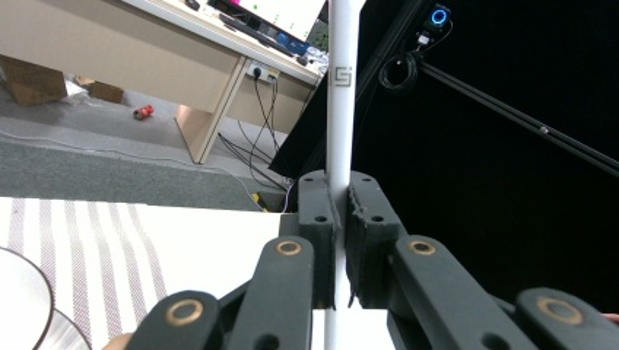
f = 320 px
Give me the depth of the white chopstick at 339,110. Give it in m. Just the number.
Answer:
0.093
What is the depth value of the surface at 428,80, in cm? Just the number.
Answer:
136.5
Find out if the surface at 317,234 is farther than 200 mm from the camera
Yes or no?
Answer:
No
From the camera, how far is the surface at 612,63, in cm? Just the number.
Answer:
94.8
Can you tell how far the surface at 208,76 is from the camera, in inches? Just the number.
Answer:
61.5
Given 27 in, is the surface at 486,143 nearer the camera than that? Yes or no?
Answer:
No
